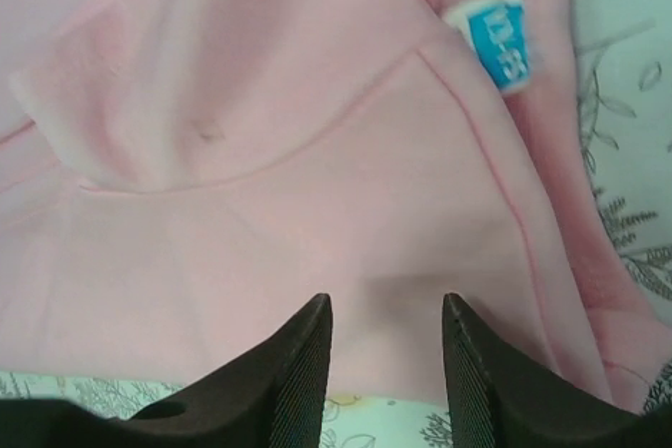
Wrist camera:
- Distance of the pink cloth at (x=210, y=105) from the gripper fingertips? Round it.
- About 0.10 metres from the pink cloth at (x=210, y=105).
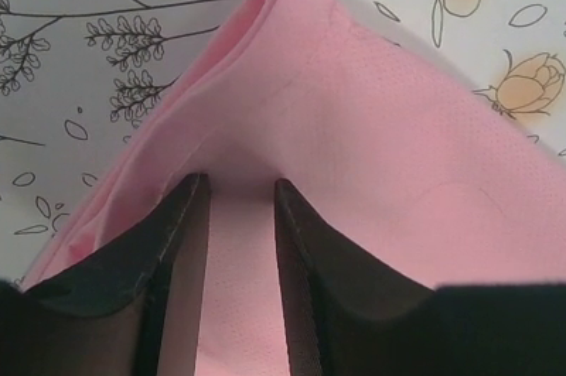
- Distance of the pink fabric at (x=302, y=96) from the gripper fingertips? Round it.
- About 0.03 metres from the pink fabric at (x=302, y=96).
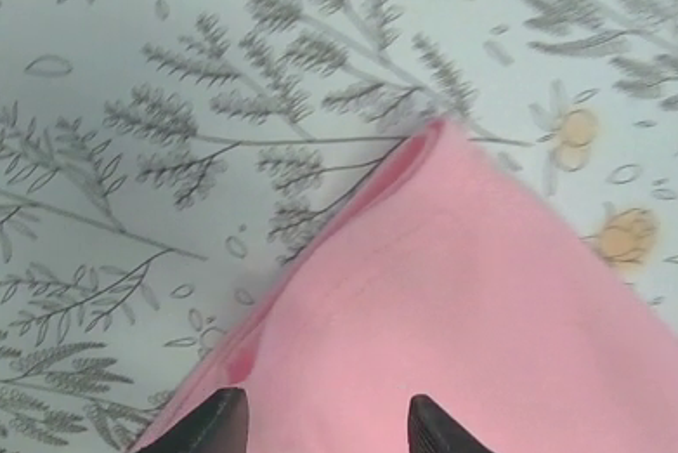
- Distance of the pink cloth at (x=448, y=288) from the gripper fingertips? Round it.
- About 0.08 metres from the pink cloth at (x=448, y=288).
